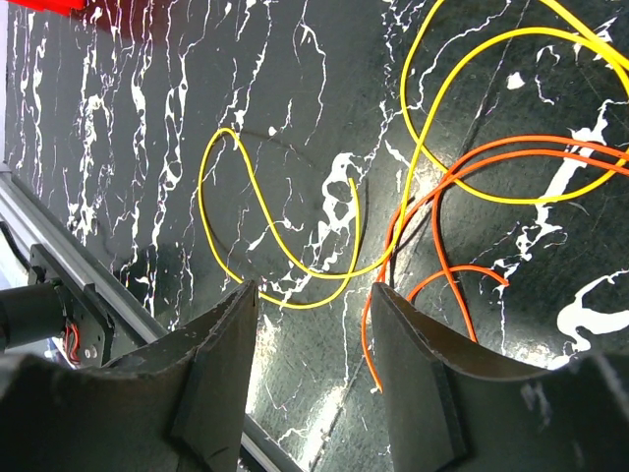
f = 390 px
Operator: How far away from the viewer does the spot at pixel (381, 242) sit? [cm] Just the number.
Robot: 20.2
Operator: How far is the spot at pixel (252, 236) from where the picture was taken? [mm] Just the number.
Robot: 259
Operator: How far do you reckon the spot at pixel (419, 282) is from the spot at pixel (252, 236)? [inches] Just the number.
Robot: 4.7
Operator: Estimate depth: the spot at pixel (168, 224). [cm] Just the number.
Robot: 31.5
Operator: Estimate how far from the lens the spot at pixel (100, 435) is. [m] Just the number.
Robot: 0.048
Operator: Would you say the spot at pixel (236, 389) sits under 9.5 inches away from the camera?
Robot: Yes
